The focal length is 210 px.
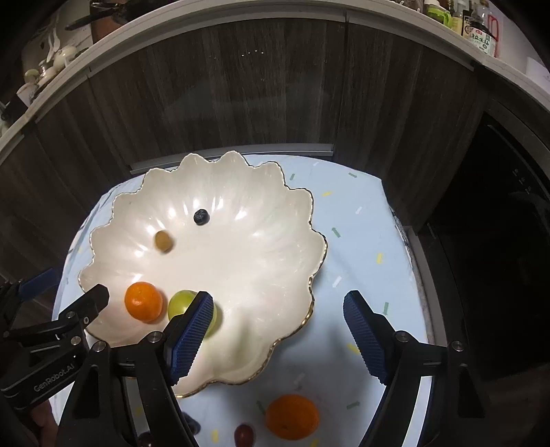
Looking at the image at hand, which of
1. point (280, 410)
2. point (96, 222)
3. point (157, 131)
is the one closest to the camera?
point (280, 410)

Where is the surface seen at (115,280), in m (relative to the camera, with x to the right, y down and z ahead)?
(-0.208, 0.055, 0.208)

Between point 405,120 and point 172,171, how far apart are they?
521 mm

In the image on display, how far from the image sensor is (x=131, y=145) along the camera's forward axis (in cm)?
44.0

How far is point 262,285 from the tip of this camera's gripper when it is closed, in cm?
10.1

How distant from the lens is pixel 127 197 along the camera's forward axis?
24.2 cm

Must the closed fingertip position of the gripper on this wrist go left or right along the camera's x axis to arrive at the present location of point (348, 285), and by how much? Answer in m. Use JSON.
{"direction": "right", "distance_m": 0.078}

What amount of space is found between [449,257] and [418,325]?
0.528 m

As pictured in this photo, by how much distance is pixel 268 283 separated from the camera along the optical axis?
0.742ft

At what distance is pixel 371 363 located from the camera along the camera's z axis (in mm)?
72

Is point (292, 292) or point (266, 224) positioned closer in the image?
point (292, 292)

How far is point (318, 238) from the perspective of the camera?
190 mm

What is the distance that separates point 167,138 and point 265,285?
459 millimetres

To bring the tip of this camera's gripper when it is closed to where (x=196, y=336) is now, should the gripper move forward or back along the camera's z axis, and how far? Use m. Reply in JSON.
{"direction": "back", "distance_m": 0.043}

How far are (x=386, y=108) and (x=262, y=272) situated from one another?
457 millimetres

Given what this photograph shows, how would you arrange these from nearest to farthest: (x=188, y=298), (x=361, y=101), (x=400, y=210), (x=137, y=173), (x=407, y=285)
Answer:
(x=188, y=298) → (x=407, y=285) → (x=361, y=101) → (x=137, y=173) → (x=400, y=210)

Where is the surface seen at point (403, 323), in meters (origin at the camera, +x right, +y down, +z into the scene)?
(0.138, 0.096, 0.190)

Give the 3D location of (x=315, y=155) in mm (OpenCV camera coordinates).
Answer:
(92, -204, 500)

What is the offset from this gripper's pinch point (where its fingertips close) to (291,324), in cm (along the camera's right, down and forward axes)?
(0.9, 3.1, 2.6)

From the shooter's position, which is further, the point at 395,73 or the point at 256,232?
the point at 395,73

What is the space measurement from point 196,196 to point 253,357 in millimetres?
224

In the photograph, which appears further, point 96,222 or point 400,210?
point 400,210

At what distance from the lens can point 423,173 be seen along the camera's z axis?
52.8 cm

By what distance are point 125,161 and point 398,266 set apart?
2.292 ft

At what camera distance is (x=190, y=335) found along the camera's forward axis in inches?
3.15

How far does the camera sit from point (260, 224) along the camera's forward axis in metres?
0.266

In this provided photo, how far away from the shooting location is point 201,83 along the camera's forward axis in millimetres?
340
